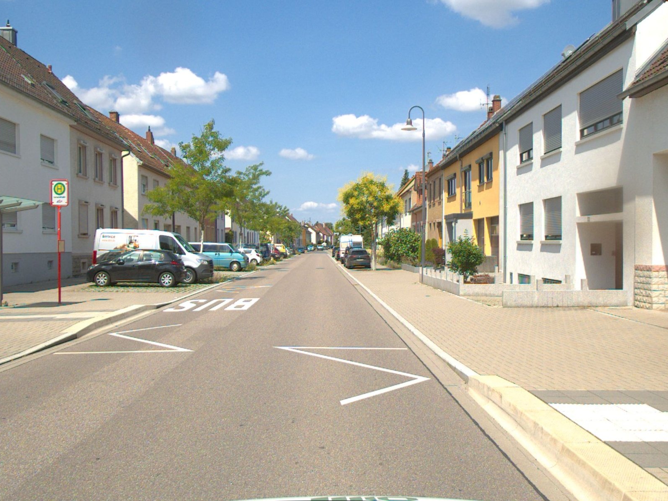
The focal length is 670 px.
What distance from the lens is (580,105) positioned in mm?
20494

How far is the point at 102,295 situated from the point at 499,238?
17.1 metres

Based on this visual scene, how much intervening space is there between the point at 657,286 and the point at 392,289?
416 inches

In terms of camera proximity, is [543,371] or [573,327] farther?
[573,327]

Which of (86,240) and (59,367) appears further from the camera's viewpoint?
(86,240)

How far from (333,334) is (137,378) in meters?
4.81

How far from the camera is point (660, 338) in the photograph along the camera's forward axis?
10763 millimetres

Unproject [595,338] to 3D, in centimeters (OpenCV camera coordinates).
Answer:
(425, 136, 1099)

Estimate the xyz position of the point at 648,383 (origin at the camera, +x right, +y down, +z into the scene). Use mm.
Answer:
(3293, 1331, 7100)

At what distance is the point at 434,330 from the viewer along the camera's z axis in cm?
1273

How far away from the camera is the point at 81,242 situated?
34.1 m

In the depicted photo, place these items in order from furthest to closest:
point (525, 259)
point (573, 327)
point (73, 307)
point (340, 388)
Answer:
1. point (525, 259)
2. point (73, 307)
3. point (573, 327)
4. point (340, 388)

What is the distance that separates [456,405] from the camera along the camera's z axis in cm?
687

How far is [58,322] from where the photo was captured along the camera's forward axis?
1351 centimetres

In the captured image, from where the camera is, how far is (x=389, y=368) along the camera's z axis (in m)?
8.81

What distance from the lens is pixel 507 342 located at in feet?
35.9

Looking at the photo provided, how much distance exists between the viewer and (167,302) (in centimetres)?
2048

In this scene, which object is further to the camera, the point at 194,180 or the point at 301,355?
the point at 194,180

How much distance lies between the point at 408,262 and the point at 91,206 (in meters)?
20.8

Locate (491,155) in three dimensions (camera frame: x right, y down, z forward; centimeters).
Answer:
(737, -422, 3167)

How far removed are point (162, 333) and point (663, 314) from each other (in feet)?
33.5

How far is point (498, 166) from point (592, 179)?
1136 centimetres

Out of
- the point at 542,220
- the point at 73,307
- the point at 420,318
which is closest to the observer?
the point at 420,318
